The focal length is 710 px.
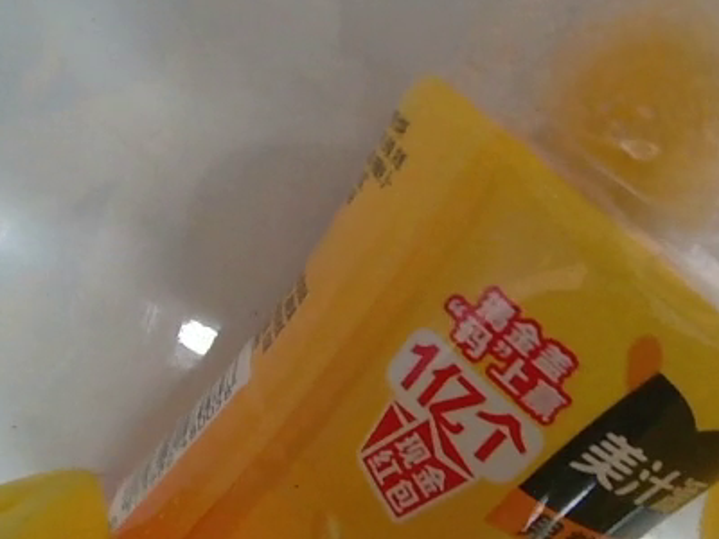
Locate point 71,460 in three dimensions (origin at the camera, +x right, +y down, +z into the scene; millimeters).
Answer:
(-58, 38, 146)

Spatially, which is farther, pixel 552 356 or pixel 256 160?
pixel 256 160

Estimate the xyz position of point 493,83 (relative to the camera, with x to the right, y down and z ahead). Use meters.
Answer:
(0.022, -0.031, 0.116)

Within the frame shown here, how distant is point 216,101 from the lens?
12.1cm

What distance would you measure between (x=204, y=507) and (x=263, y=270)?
0.153 feet

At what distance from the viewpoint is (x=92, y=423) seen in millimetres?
143

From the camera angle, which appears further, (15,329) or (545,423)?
(15,329)

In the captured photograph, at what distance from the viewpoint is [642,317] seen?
0.073 metres

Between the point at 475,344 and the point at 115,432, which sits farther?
the point at 115,432

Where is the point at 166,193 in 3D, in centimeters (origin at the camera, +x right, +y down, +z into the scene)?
(-3.4, -1.4, 12.7)

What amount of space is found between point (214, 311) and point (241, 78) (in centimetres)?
4.3

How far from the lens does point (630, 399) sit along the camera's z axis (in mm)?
75

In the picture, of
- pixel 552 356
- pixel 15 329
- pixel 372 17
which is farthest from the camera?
pixel 15 329

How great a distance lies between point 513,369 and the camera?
7.7cm

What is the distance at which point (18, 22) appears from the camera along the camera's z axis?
0.120m

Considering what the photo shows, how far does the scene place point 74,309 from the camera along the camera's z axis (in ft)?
0.445

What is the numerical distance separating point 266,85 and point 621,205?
6.3 centimetres

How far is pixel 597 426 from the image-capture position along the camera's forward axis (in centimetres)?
7.6

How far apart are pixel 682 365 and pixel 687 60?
61 millimetres

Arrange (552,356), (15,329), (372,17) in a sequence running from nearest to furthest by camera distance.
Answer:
(552,356) → (372,17) → (15,329)

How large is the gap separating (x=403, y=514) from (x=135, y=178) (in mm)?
77

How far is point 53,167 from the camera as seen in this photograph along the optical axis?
5.01 inches
